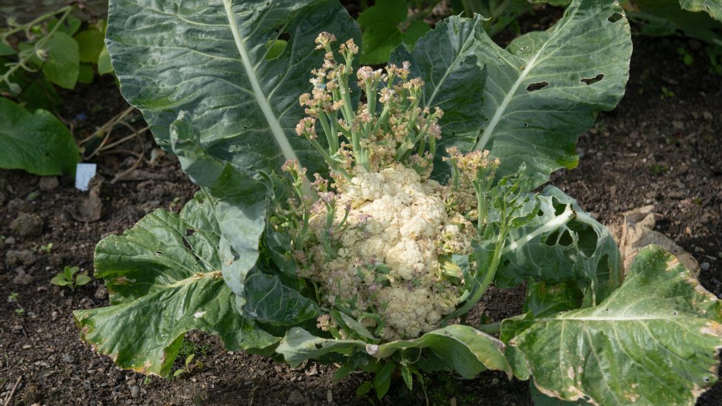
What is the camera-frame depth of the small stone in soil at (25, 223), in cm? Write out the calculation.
Edge pixels: (10, 225), (45, 225)
Real span across the line of sight: about 16.7 cm
Span in the image = 45 - 10 = 35 px
Focal length: about 780 px
Depth = focal length * real span / span in the image = 780 * 16.7 / 35 = 372.2 cm
